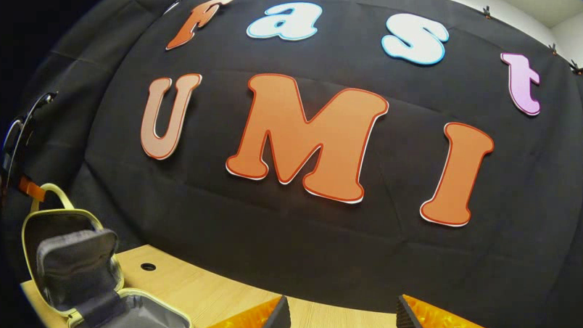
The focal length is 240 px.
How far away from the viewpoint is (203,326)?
15.34 inches

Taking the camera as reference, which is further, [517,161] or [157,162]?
[157,162]

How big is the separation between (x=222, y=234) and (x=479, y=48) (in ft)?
3.388

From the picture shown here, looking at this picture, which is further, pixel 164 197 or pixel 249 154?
pixel 164 197

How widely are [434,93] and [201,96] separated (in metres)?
0.654

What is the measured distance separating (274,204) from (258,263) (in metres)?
0.211

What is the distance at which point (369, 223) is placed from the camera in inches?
21.01

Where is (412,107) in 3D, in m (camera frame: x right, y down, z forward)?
(0.294, -0.173, 0.519)

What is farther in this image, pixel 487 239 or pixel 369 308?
pixel 369 308

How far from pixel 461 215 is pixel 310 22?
77.3 centimetres

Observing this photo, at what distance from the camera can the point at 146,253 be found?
2.223ft

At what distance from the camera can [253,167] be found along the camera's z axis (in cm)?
59.4

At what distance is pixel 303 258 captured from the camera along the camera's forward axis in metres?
0.576

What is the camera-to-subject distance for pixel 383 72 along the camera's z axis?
1.773ft

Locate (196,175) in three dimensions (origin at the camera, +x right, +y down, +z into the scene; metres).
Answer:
(-0.276, 0.030, 0.636)

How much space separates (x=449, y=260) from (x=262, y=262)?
539mm

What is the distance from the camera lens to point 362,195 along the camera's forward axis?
535 millimetres

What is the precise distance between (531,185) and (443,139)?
14.49 inches

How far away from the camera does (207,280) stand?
619 millimetres

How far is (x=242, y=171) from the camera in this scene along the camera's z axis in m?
0.601

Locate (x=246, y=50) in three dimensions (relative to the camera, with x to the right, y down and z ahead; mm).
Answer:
(-155, -396, 628)
